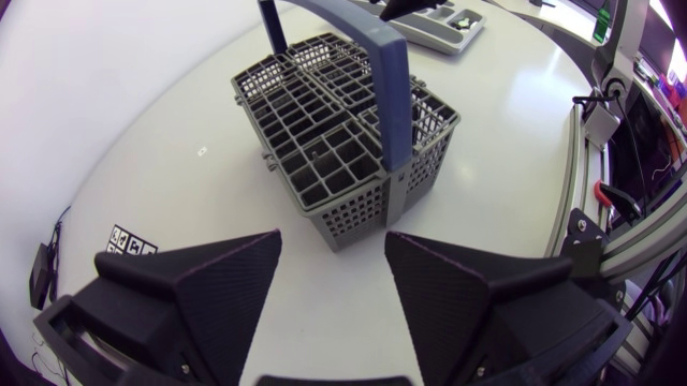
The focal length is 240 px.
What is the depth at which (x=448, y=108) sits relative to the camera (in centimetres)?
18.1

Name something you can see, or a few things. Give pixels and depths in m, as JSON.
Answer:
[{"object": "basket", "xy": [354, 209], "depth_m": 0.189}, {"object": "tray", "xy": [451, 26], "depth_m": 0.449}]

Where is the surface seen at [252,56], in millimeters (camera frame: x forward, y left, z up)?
(535, 202, 298)

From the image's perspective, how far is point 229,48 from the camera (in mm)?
605

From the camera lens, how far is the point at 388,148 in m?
0.148

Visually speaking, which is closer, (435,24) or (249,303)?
(249,303)

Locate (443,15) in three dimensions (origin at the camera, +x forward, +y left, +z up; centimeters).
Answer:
(49.7, -29.4, 42.5)

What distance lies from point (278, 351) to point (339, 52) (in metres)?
0.336

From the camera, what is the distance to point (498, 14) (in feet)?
1.789

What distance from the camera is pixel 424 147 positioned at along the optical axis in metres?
0.177

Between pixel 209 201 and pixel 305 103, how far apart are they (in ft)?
0.697

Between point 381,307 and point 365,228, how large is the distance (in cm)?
8.4

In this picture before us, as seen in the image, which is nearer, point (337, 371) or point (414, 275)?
point (414, 275)

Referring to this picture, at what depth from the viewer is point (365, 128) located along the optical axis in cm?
18.5

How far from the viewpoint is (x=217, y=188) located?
33.0 centimetres

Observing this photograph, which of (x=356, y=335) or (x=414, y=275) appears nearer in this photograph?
(x=414, y=275)

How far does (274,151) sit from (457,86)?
0.344 meters

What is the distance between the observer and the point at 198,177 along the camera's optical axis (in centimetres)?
34.9
